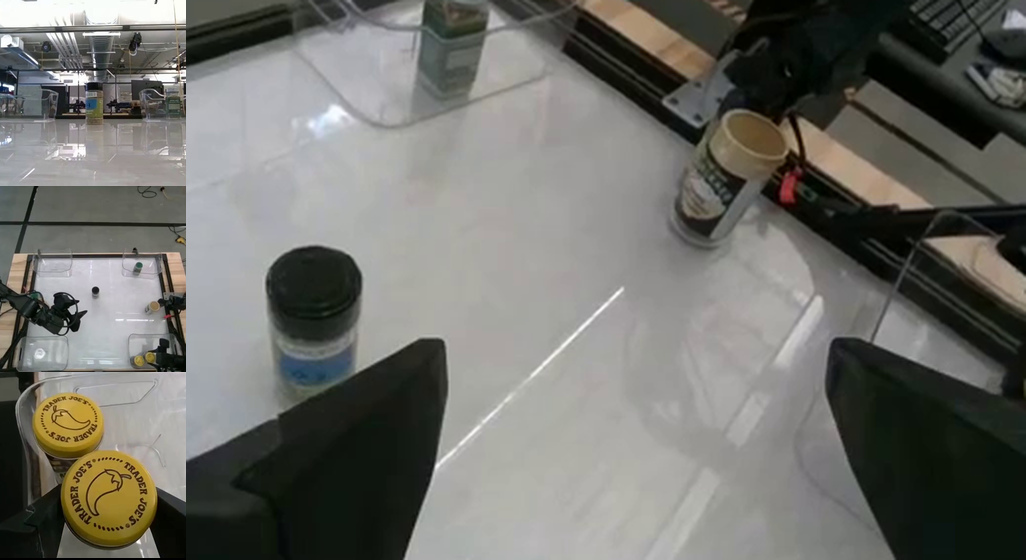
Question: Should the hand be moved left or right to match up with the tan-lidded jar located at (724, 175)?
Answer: Right.

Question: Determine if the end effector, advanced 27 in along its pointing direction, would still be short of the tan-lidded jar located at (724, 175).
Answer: No.

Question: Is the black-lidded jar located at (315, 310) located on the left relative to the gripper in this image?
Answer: Yes.

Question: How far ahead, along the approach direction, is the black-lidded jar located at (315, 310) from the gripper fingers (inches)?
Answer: 7.0 in.

